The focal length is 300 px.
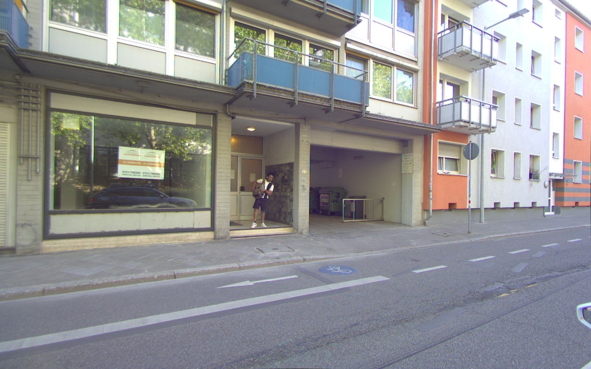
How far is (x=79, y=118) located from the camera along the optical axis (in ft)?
24.1

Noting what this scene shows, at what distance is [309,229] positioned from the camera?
9811 millimetres

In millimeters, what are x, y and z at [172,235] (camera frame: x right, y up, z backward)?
(-3175, -1182, -7686)

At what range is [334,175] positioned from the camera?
54.6 feet

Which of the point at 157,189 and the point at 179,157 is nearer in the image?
the point at 179,157

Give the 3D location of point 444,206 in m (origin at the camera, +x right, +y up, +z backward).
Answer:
(6.27, -0.79, -12.92)

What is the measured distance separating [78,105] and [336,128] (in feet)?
24.6

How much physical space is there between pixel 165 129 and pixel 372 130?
6.91m

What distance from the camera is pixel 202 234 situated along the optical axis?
809cm

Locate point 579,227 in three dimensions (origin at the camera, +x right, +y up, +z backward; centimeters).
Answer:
(1197, -167, -1286)

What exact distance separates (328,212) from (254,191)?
24.4ft

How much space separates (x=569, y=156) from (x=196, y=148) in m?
22.8

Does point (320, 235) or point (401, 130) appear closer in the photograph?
point (320, 235)

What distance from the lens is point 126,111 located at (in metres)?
7.18

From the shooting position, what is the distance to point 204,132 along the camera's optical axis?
8623 millimetres

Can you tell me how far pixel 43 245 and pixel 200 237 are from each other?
324 centimetres

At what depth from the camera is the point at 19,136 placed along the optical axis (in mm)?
6129

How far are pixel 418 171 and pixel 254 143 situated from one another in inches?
262

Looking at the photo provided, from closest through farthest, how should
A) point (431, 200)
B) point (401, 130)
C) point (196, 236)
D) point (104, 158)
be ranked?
1. point (196, 236)
2. point (401, 130)
3. point (431, 200)
4. point (104, 158)

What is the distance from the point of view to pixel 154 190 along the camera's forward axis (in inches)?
793

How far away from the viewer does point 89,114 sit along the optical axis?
22.6ft

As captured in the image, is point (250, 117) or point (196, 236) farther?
point (250, 117)

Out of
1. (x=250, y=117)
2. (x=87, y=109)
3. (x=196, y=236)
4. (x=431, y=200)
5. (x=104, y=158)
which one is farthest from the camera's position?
(x=104, y=158)
